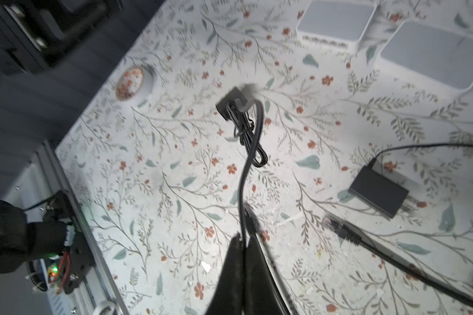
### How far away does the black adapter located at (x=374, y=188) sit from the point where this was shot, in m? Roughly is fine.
Around 0.22 m.

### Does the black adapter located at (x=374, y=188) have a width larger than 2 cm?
Yes.

